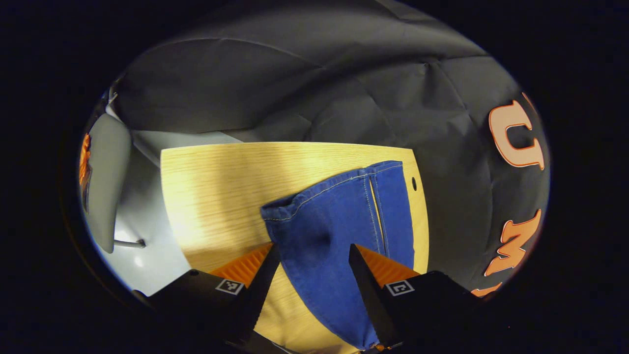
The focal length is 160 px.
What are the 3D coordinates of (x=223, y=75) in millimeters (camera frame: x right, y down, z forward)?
(-300, -390, 336)

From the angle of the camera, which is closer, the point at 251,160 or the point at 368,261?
the point at 368,261

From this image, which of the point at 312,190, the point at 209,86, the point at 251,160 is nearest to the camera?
the point at 251,160

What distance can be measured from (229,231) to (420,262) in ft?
2.437

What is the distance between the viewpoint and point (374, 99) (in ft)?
1.878

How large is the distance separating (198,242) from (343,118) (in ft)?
2.480

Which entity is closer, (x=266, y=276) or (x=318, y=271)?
(x=266, y=276)

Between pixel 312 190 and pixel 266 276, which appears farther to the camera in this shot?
pixel 312 190

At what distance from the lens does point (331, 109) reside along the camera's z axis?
2.248 feet

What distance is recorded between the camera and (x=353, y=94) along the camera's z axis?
58.4 centimetres

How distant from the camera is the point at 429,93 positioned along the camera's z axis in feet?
1.377

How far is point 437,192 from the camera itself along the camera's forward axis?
0.547 m

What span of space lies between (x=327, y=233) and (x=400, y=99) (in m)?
0.677

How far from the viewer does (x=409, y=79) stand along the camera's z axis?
1.404 feet

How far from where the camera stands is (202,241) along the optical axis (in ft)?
0.340

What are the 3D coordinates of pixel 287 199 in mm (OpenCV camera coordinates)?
(-30, 24, 171)

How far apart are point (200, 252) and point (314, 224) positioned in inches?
5.29

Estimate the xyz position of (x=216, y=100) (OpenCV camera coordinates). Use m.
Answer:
(-0.378, -0.354, 0.444)

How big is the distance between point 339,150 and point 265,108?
0.564m

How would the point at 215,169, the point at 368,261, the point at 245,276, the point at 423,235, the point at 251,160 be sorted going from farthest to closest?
the point at 423,235 > the point at 251,160 > the point at 215,169 > the point at 368,261 > the point at 245,276

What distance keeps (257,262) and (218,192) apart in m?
0.078

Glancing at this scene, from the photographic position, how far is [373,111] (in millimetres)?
617

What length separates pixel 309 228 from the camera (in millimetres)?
179
